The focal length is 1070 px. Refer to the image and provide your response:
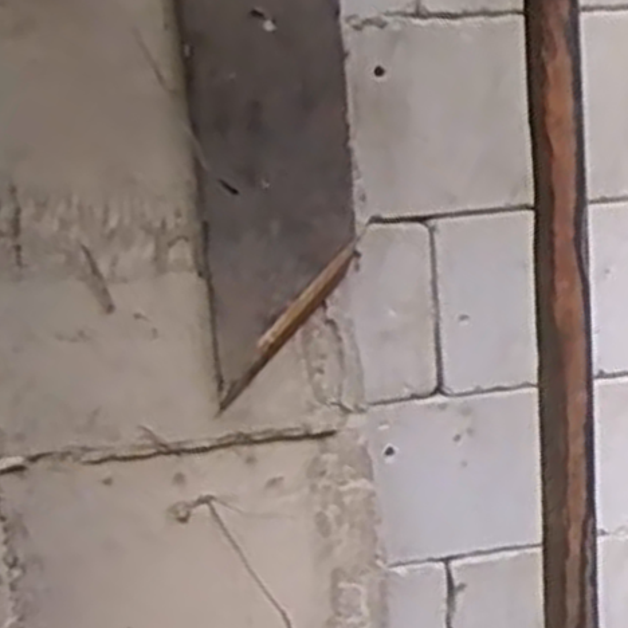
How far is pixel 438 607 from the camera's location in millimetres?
1223

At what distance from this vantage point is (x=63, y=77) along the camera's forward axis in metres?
1.053

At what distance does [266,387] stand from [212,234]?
6.72 inches

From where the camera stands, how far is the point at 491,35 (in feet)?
3.769

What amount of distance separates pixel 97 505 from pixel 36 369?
15.5 centimetres

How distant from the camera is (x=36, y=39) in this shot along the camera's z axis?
1045 millimetres

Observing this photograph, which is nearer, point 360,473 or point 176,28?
point 176,28

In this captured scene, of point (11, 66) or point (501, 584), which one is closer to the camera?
point (11, 66)

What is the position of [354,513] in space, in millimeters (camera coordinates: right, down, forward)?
(46, 224, 1189)

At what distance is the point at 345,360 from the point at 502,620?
1.227ft

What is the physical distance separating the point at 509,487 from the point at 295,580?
268 mm

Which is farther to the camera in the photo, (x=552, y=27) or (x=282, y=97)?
(x=282, y=97)

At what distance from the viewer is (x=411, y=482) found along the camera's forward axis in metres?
1.198

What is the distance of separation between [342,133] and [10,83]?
0.314m

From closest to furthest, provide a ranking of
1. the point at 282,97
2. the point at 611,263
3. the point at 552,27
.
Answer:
the point at 552,27
the point at 282,97
the point at 611,263

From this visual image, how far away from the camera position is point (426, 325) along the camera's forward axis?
3.861 feet

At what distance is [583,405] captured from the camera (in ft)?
3.329

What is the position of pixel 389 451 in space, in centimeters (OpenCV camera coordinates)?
(8.5, 15.4, 118.5)

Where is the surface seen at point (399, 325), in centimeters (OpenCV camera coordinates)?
(9.4, 1.4, 117.4)

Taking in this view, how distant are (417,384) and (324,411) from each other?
0.360 feet

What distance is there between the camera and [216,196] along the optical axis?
107.6 cm

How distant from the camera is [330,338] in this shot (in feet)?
3.790

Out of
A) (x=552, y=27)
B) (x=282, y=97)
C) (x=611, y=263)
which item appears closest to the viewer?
(x=552, y=27)
